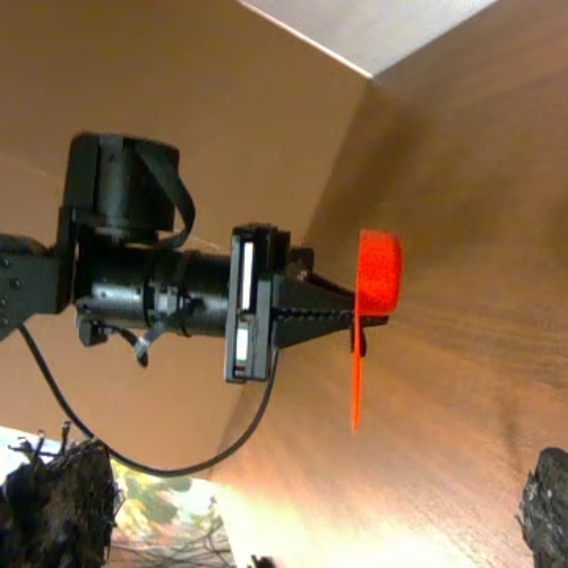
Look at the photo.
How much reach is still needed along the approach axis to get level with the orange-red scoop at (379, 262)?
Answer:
8.6 in
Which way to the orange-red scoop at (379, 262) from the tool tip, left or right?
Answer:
right
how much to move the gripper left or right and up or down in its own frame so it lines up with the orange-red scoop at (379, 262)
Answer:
right 1.2 in; down 1.9 in
